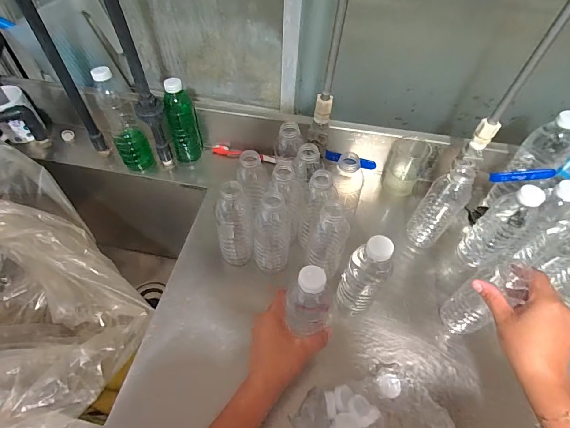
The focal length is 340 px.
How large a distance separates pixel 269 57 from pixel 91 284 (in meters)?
0.56

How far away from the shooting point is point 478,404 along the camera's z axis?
498mm

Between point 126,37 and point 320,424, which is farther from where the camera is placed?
point 126,37

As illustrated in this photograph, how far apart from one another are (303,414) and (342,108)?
0.56m

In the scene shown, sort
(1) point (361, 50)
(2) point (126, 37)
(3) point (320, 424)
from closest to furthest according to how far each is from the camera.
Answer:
1. (3) point (320, 424)
2. (2) point (126, 37)
3. (1) point (361, 50)

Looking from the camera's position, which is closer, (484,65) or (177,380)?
(177,380)

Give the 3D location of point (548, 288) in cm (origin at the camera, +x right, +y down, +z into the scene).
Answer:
(29.5, 8.3, 40.0)

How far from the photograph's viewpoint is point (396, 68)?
2.224ft

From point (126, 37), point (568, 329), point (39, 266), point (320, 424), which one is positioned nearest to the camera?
point (568, 329)

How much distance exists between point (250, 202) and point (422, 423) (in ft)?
1.28

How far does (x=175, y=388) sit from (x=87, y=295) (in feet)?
0.77

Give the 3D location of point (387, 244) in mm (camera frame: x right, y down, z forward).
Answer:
(123, 37, 421)

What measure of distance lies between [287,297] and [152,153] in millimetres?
479

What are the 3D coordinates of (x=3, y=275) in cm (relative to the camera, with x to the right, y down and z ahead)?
(-54.8, 12.0, 64.4)

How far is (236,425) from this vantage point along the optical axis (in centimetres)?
38.2

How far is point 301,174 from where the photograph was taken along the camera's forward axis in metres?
0.55

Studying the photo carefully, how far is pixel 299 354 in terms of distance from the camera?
1.383ft

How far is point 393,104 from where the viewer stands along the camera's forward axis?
0.71 meters

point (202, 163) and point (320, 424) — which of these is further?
point (202, 163)

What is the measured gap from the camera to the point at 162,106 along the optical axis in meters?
0.63

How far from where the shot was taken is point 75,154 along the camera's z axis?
804mm

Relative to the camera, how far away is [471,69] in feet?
2.07

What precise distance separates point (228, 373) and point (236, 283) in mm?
142
